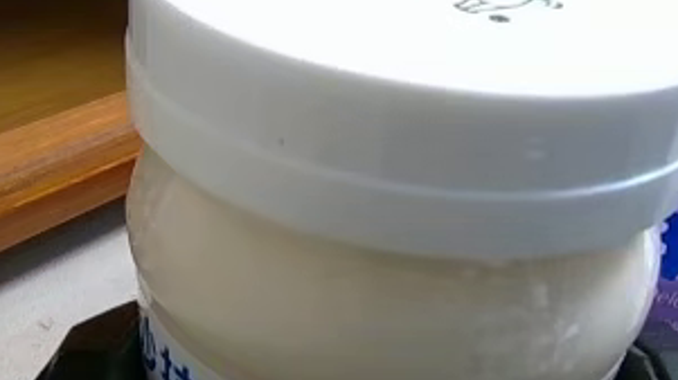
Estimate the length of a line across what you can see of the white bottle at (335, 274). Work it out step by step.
Real size ≈ 4.5 cm
Endpoints: (140, 274), (654, 274)
Apparent size = 654 − 140 = 514 px
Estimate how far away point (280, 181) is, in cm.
6.3
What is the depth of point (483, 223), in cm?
6.2
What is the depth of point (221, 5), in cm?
6.5
